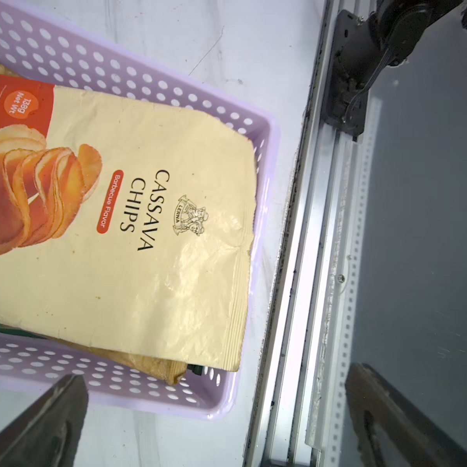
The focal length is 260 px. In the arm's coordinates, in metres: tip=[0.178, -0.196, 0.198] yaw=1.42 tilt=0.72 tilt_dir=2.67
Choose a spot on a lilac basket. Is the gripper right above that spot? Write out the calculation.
Lilac basket: at (23, 357)
Where the gripper would land: (164, 339)
Error right in the picture ~ -0.096 m
Error up in the picture ~ -0.010 m
Picture right, in the arm's axes = (cos(yaw), sin(yaw)) = (cos(1.42), sin(1.42)) = (0.150, 0.989)
Picture up, in the arm's axes = (-sin(yaw), cos(yaw)) = (-0.989, 0.150)
Move = error right * picture right + error up * picture up = -0.096 * (0.150, 0.989) + (-0.010) * (-0.989, 0.150) = (-0.005, -0.096) m
Goal = tip + move = (0.178, -0.196) + (-0.005, -0.096) = (0.173, -0.292) m
Length of the move = sqrt((-0.005)**2 + (-0.096)**2) = 0.096 m
Lined up (within 0.02 m)? 0.096 >= 0.02, so no
